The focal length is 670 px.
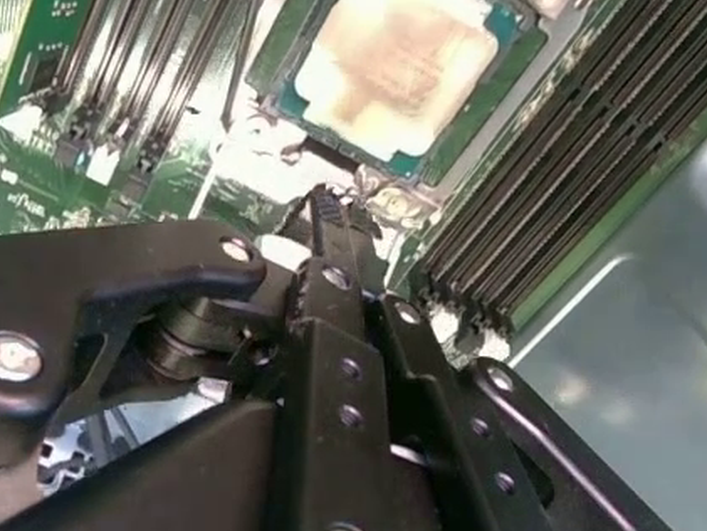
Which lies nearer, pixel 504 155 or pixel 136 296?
pixel 136 296

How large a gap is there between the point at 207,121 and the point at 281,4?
0.040 m

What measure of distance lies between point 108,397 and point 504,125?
14.1cm

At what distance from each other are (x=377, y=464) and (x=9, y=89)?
0.132m

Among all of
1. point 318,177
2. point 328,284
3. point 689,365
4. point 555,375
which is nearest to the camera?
point 328,284

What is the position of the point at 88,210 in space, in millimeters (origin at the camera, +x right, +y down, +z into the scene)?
(-85, -18, 206)

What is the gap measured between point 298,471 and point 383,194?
14.0 cm

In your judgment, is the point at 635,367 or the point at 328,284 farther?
the point at 635,367

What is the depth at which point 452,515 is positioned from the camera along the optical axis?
8.3 cm

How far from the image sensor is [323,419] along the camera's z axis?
0.259 feet

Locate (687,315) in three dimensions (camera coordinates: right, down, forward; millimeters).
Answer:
(87, 13, 183)

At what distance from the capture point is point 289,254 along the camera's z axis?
13.9 centimetres

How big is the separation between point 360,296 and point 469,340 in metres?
0.102

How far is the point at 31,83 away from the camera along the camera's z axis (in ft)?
0.526

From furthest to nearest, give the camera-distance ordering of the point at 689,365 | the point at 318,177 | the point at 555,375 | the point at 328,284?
the point at 555,375
the point at 318,177
the point at 689,365
the point at 328,284

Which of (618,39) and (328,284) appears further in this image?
(618,39)

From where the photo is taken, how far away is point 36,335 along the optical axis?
2.78 inches

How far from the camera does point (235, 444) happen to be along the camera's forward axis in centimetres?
7.6

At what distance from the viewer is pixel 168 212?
0.684 feet

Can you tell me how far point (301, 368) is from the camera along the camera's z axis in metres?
0.088

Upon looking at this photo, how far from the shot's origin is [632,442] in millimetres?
179

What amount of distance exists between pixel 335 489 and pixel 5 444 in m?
0.034

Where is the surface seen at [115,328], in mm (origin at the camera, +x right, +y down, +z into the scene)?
(-34, 9, 92)
